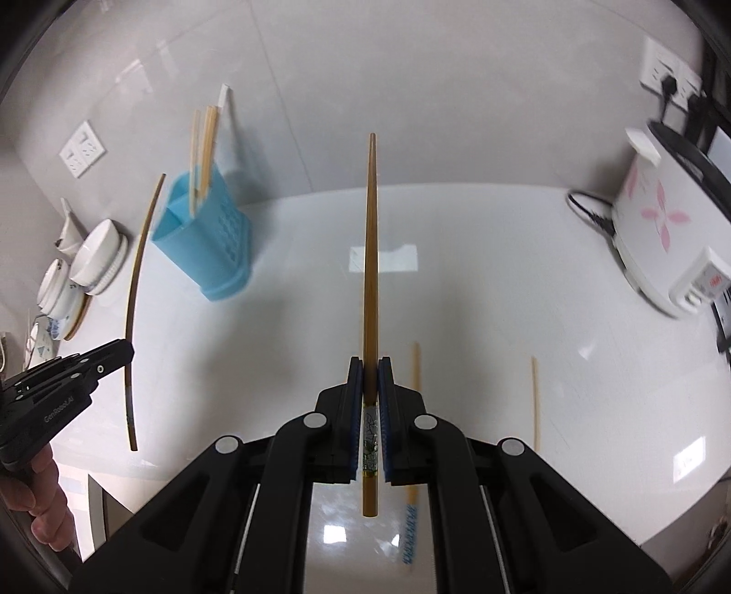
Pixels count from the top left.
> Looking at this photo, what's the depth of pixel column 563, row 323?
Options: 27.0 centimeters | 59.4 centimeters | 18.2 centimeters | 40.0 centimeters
27.0 centimeters
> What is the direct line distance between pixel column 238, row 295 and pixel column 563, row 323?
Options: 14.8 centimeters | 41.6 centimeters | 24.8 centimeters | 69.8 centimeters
41.6 centimeters
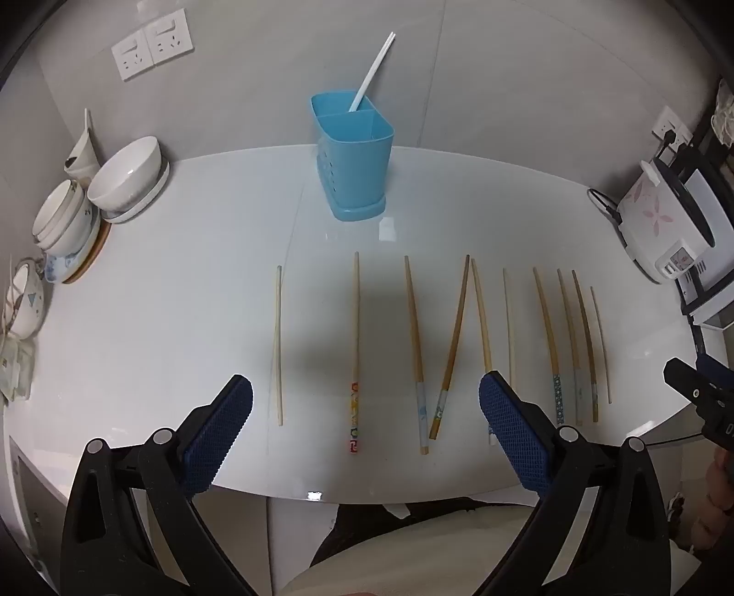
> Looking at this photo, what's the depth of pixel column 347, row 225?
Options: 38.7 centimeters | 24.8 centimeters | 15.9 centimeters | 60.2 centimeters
38.7 centimeters
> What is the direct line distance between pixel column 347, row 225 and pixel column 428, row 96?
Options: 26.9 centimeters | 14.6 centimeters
26.9 centimeters
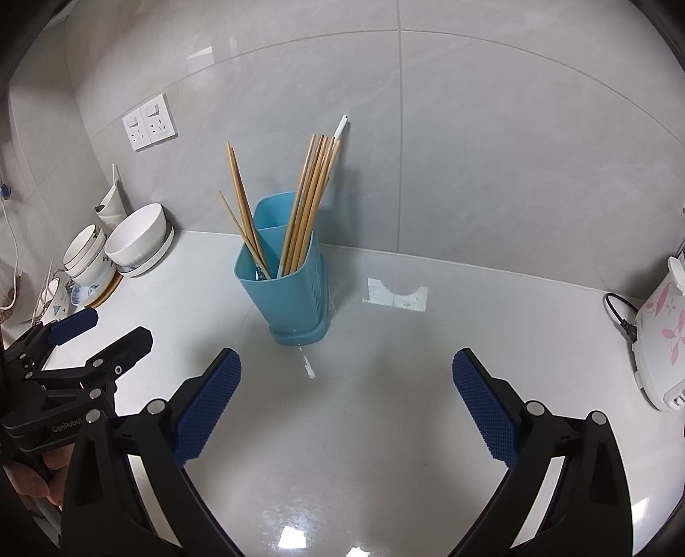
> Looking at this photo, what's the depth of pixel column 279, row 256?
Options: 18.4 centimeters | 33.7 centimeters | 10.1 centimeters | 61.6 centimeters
33.7 centimeters
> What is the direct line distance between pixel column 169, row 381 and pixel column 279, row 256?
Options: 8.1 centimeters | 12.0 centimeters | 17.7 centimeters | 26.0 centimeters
26.0 centimeters
